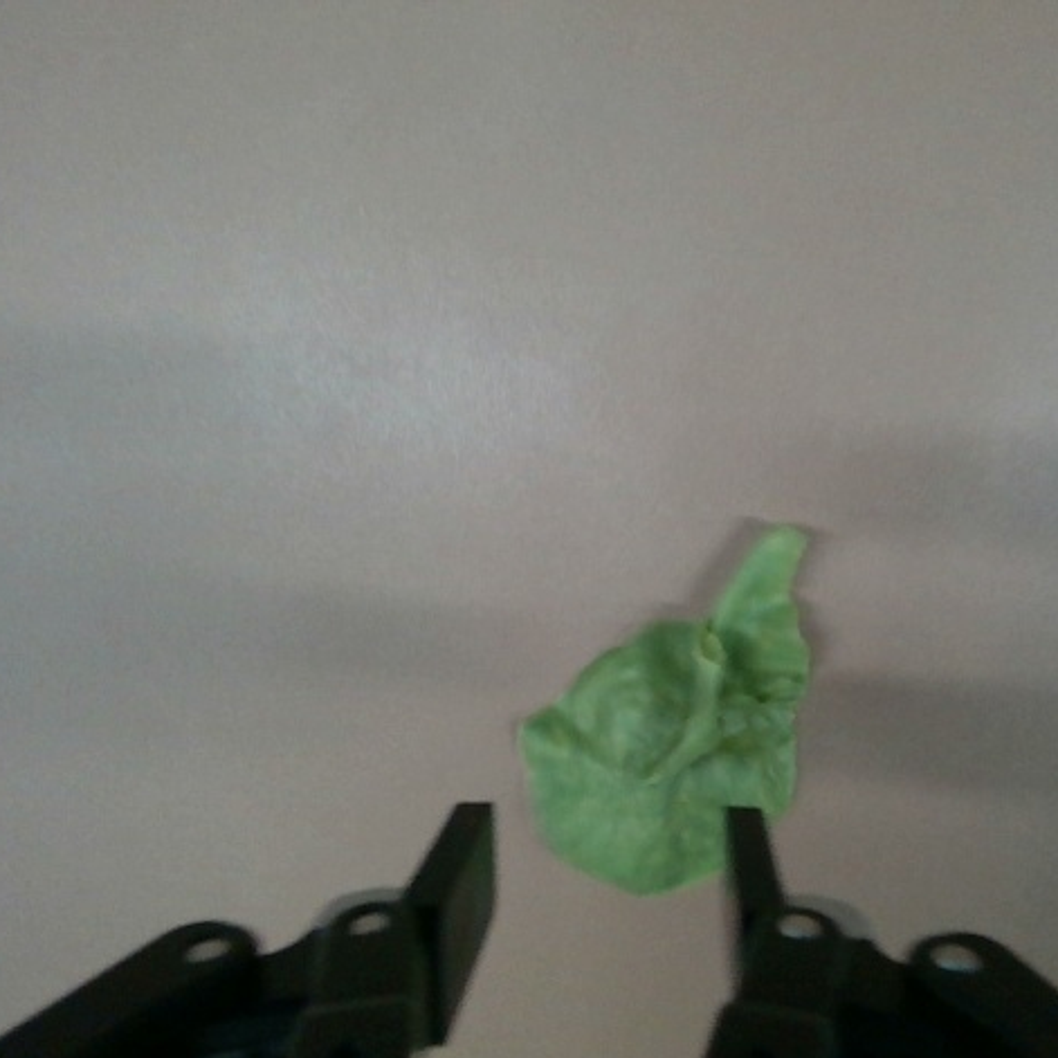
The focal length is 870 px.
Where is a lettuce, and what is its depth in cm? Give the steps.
Pixel: (672, 746)
Edge pixels: (549, 846), (807, 652)
Apparent span = sqrt((807 - 549)^2 + (846 - 652)^2) = 323 px
Actual span: about 11.9 cm
Distance from the camera = focal length * actual span / apparent span = 870 * 11.9 / 323 = 32.1 cm
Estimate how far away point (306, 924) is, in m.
0.331
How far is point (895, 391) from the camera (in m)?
0.287
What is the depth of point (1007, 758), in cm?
30.0
